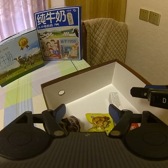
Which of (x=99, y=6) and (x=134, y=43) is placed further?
(x=134, y=43)

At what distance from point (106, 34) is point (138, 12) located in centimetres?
33.5

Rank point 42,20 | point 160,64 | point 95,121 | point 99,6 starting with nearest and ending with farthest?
point 95,121, point 42,20, point 99,6, point 160,64

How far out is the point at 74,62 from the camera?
0.486m

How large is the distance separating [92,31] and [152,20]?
441 mm

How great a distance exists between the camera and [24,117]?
7.6 centimetres

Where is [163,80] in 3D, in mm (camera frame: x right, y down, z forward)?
(588, -27, 535)

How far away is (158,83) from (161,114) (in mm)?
544

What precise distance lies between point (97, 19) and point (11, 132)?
0.645m

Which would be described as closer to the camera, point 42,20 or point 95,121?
point 95,121

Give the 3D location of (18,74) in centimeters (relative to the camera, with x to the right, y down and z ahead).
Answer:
(-32.8, -4.5, 39.6)

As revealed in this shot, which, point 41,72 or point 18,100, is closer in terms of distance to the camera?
point 18,100

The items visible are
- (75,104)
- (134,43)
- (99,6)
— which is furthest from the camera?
(134,43)

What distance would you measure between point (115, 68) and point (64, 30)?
11.16 inches

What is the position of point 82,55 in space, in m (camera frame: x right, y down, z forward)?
(-0.009, -0.156, 0.511)

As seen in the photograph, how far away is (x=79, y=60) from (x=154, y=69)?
22.30 inches

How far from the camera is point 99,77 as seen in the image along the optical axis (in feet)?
1.017

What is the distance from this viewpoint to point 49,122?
0.235 ft

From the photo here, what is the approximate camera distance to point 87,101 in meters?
0.322

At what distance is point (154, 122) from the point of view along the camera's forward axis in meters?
0.064

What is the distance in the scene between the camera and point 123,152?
0.042 m

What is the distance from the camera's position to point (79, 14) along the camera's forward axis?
0.333 m

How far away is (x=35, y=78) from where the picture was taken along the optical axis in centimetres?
40.8
